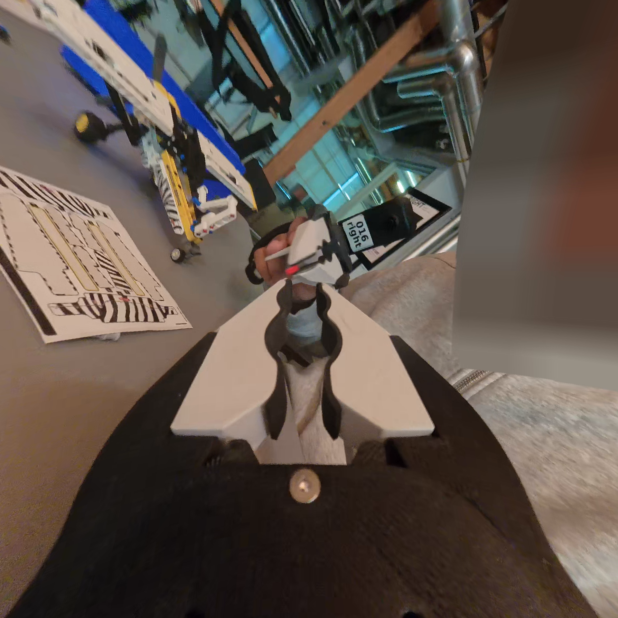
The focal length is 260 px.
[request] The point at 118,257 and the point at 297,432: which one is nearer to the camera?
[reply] point at 118,257
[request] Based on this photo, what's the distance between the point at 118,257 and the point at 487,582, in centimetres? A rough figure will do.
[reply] 26
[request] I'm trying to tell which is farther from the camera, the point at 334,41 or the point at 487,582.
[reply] point at 334,41
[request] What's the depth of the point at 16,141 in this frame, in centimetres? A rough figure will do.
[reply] 20
